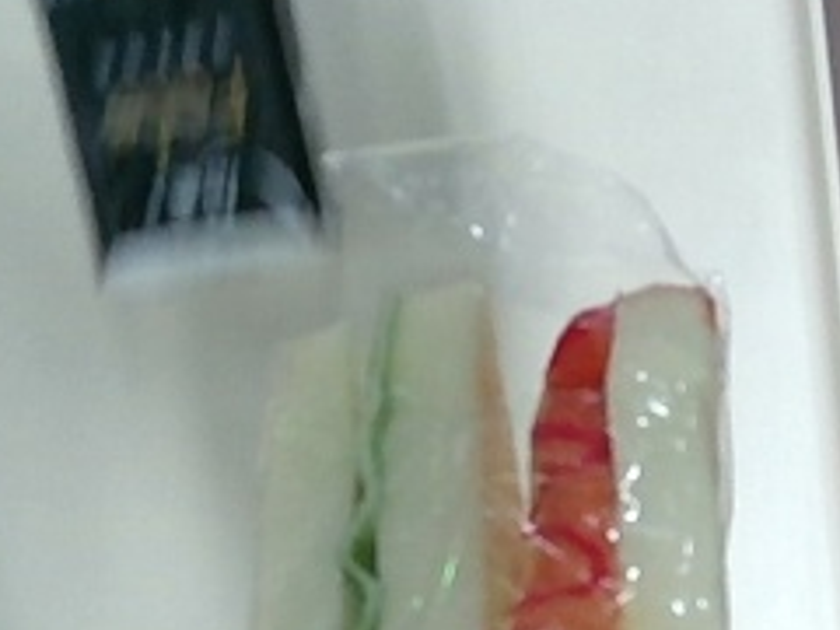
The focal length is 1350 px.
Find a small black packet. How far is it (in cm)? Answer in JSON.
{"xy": [173, 33], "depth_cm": 28.8}
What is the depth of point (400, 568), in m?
0.14
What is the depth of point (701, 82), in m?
0.32
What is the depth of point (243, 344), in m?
0.33
